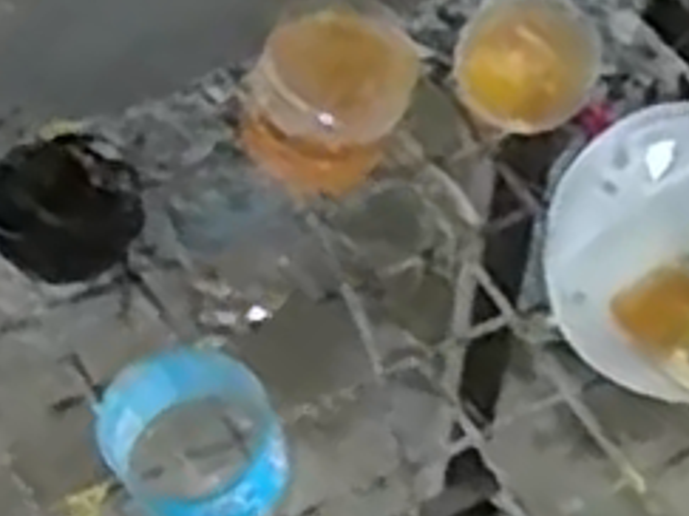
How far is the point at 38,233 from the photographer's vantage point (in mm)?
892

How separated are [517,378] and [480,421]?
34mm

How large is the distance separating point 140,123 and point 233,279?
5.82 inches

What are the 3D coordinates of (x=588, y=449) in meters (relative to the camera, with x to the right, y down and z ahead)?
(0.130, 0.103, 0.903)

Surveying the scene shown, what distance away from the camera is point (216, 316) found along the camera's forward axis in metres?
0.907

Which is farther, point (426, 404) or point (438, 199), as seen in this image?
point (438, 199)

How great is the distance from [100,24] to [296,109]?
147.0 centimetres

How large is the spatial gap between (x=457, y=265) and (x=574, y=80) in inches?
4.90

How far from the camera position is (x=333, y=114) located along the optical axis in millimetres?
936

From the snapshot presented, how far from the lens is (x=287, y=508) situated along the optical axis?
2.826 ft

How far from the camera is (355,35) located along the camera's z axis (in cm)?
94.5

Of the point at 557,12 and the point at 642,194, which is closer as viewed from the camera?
the point at 642,194

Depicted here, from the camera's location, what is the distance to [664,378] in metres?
0.891

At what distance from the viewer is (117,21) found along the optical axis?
234.6 cm

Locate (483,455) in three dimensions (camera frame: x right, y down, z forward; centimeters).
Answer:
(7.4, 10.5, 89.1)

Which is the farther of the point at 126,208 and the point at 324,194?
the point at 324,194

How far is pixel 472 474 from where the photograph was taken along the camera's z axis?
88.5cm

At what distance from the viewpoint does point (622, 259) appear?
898 mm

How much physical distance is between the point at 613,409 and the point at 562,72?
0.645ft

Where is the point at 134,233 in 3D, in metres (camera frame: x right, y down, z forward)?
(-0.114, -0.013, 0.901)

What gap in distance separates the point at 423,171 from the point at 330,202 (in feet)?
0.195
